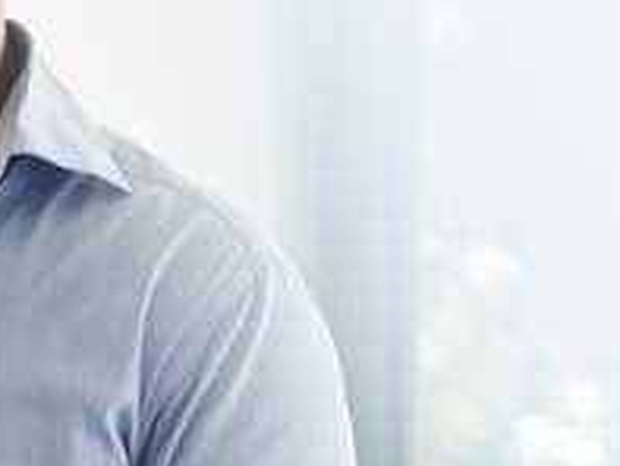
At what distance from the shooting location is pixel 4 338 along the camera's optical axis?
4.81ft

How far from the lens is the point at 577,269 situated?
4.56 m

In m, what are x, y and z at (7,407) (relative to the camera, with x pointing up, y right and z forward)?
(-0.09, -0.16, 1.44)

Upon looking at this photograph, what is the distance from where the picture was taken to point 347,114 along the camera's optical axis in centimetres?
492

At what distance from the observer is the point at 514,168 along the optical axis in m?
4.68

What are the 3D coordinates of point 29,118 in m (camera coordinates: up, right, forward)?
(0.06, -0.15, 1.50)

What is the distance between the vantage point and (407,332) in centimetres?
486

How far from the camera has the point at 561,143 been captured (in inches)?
180

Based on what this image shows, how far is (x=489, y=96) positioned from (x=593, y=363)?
0.49 metres

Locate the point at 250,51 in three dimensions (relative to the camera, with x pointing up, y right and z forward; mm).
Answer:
(308, -101, 4702)

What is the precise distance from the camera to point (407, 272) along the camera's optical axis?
15.9ft

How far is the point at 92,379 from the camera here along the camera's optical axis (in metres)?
1.44

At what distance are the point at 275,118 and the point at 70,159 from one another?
3287 mm

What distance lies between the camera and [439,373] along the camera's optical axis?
483 cm

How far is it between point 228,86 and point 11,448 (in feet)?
10.4
